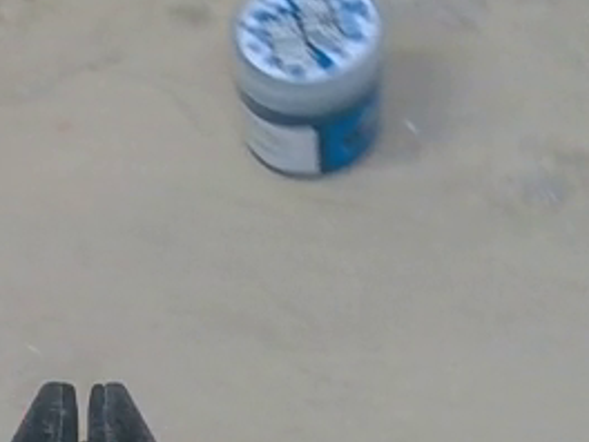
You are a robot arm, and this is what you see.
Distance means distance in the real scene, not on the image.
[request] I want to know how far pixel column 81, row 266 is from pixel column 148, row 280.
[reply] 1.3 in.
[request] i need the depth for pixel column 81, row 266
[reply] 17.9 in.
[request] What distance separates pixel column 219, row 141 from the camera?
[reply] 19.1 in.
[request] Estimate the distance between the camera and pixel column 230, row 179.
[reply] 18.7 in.
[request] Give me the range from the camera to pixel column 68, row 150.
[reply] 19.3 in.
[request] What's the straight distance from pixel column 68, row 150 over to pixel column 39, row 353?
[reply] 4.5 in.
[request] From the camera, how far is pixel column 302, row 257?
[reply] 17.8 in.
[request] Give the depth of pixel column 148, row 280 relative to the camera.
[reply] 17.7 in.
